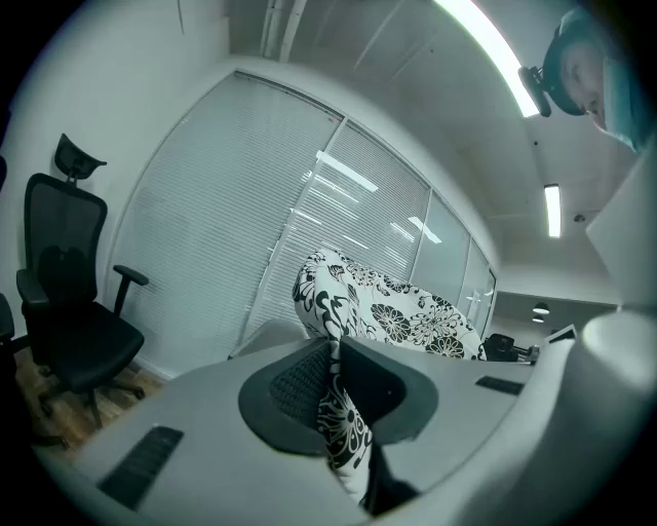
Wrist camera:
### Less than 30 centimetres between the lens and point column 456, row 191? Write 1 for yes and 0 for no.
0

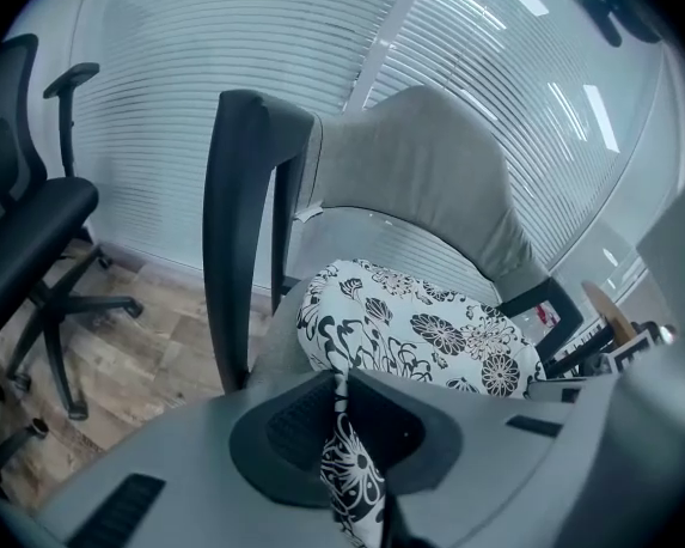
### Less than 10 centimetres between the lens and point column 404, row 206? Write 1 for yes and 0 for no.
0

